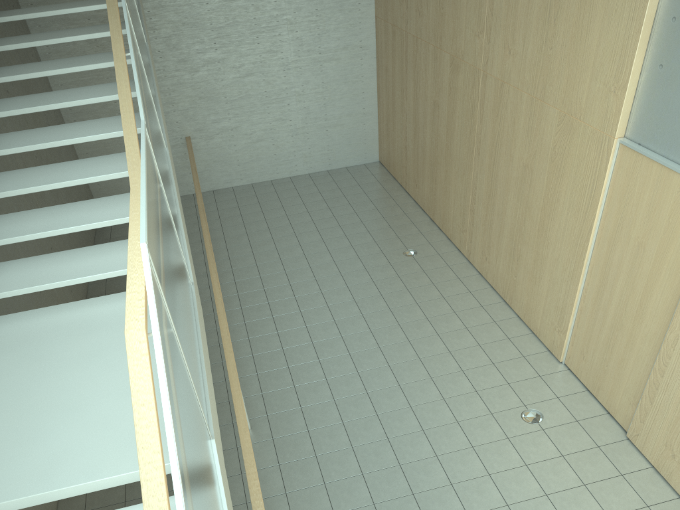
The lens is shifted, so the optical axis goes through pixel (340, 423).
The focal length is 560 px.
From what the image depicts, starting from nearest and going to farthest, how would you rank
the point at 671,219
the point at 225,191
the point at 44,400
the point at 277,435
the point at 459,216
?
the point at 44,400
the point at 671,219
the point at 277,435
the point at 459,216
the point at 225,191

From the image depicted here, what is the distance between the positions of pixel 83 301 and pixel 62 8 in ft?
12.3

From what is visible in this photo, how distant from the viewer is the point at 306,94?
28.5 feet

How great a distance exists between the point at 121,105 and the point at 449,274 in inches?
166

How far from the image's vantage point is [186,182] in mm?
9087

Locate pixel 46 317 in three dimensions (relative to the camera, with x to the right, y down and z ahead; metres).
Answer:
(-1.96, -0.71, 3.78)

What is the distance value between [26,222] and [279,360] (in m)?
2.52

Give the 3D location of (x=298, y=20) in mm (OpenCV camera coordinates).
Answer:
(-590, -5729, 8021)

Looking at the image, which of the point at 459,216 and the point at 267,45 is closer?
the point at 459,216

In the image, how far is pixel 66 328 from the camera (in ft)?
12.0

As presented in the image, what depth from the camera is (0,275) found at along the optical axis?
13.0 feet

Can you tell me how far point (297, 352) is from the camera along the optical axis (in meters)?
5.91

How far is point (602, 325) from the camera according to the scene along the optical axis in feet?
15.5

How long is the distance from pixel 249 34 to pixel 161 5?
1198mm

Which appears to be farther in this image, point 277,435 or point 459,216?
point 459,216

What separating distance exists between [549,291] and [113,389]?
160 inches

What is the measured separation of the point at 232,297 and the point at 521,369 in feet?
11.4

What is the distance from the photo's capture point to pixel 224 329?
4803 mm

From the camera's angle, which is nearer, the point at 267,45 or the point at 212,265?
the point at 212,265

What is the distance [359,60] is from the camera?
855cm

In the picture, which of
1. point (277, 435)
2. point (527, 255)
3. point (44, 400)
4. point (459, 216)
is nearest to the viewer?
point (44, 400)

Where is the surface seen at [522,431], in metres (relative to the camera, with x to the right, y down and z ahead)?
(1.57, 0.07, 4.85)

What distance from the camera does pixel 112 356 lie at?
11.1 ft
